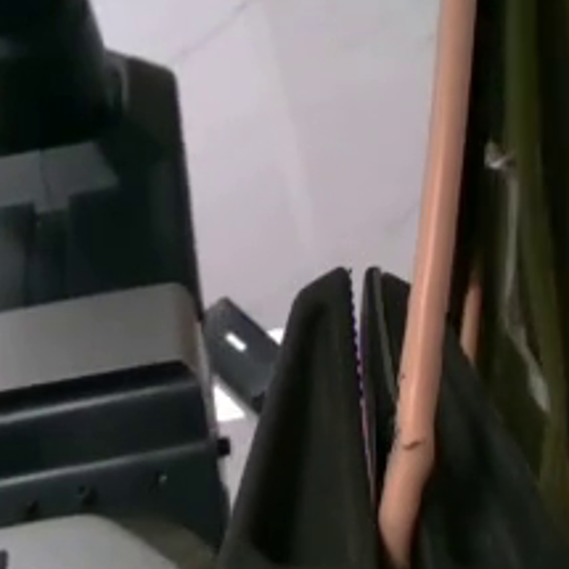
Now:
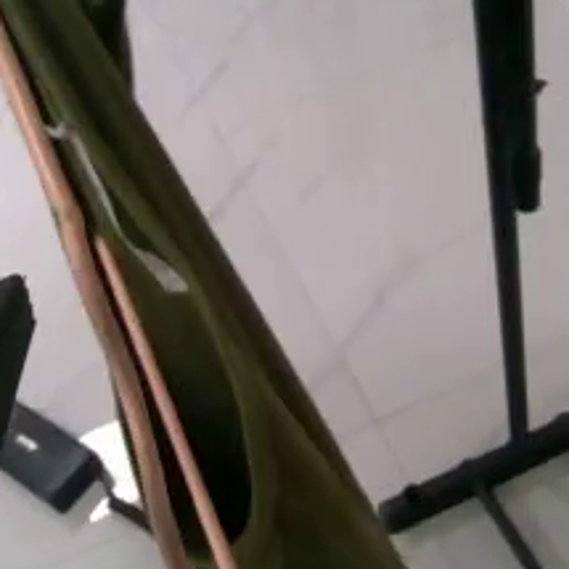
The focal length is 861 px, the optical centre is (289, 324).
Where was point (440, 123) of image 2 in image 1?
out of view
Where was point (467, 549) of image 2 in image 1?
out of view
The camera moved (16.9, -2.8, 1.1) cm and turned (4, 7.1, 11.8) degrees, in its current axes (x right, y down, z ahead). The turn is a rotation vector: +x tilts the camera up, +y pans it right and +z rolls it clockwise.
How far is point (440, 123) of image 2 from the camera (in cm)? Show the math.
Same point in image 1: out of view, so can't triangulate
Estimated depth ≈ 163.0 cm
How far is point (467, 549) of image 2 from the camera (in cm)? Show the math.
Same point in image 1: out of view, so can't triangulate
Estimated depth ≈ 107.4 cm
